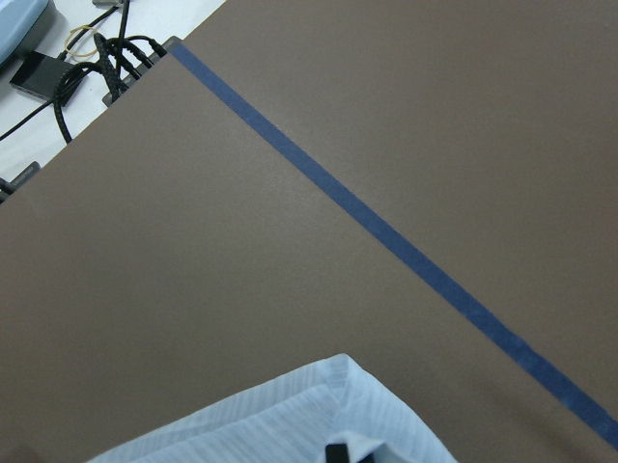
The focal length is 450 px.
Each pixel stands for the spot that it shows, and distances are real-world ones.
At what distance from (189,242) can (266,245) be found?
4.6 cm

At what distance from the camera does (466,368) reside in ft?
0.673

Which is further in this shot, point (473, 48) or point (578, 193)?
point (473, 48)

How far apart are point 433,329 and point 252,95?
0.178 meters

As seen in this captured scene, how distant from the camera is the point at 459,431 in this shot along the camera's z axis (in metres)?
0.197

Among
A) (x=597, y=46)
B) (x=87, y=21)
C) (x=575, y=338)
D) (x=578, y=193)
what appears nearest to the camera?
(x=575, y=338)

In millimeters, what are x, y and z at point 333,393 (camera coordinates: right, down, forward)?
(11, 75, 206)

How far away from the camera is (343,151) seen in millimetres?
257

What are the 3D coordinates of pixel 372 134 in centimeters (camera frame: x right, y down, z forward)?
(3.6, -5.5, 25.7)

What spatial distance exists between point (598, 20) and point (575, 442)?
8.86 inches

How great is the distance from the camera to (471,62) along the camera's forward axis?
0.852 feet

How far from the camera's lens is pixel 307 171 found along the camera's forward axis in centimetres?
25.7

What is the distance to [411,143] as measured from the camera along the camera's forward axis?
250 mm

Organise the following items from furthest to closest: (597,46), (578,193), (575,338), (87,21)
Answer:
1. (87,21)
2. (597,46)
3. (578,193)
4. (575,338)

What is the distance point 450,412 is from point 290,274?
0.101m

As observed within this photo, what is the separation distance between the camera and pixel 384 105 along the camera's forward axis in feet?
0.858

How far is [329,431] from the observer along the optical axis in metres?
0.201

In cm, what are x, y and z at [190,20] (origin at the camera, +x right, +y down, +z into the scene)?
(-12.1, -21.3, 45.4)

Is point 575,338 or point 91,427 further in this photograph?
point 91,427

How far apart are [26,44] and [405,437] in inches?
20.86

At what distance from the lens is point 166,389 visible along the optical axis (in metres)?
0.230

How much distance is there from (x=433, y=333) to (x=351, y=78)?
157 mm

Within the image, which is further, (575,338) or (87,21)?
(87,21)
